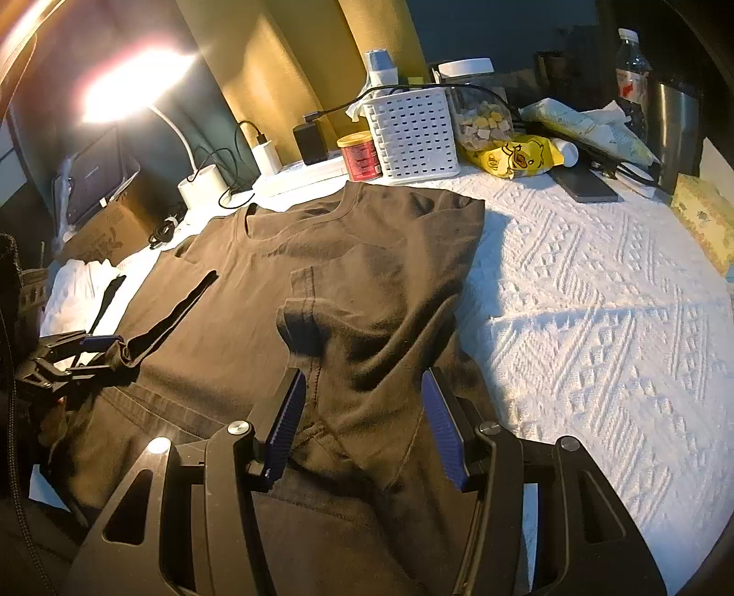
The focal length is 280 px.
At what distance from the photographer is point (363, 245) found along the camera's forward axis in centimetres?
23.4

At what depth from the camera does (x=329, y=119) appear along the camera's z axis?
1.235 ft

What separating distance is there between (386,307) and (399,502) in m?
0.12

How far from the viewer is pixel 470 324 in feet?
0.54

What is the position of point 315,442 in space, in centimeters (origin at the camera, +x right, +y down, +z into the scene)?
(-2.5, 7.2, 12.7)

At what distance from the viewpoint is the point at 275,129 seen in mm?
394

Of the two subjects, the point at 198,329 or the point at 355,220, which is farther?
the point at 355,220

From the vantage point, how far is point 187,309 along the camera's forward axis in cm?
25.6

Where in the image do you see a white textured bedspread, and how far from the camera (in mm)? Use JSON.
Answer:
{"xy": [596, 321], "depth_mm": 134}

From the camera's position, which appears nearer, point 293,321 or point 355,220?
point 293,321

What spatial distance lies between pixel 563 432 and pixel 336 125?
464 mm

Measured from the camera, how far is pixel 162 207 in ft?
1.70

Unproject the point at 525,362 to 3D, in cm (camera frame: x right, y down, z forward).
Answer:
(9.0, 3.6, 13.6)

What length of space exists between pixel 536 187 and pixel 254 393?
1.084 ft

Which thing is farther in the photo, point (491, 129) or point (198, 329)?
point (491, 129)

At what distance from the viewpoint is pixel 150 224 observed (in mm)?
475

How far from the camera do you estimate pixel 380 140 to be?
294 mm

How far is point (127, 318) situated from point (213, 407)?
23.4 centimetres
